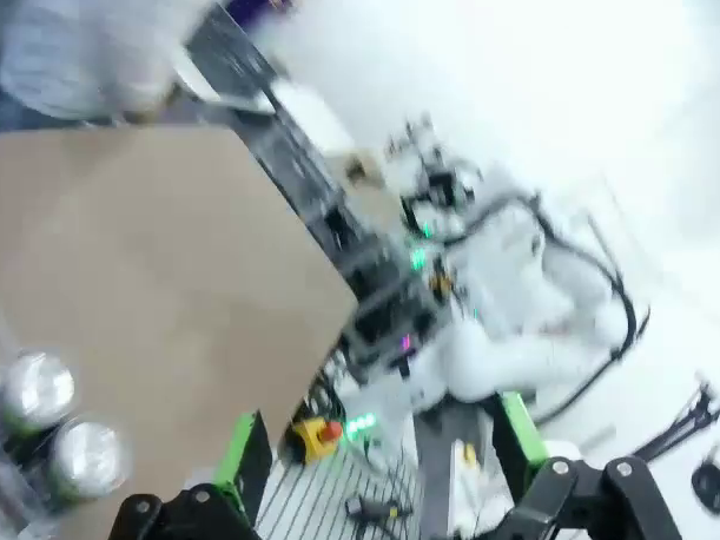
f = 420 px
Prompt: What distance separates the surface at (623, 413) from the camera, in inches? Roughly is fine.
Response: 95

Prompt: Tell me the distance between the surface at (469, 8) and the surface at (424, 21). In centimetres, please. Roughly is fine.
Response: 45

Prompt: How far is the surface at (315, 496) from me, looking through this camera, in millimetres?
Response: 780

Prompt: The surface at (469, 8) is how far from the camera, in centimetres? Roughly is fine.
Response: 342

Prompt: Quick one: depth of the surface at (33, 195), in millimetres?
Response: 441

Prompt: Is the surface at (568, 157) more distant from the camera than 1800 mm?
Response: Yes.

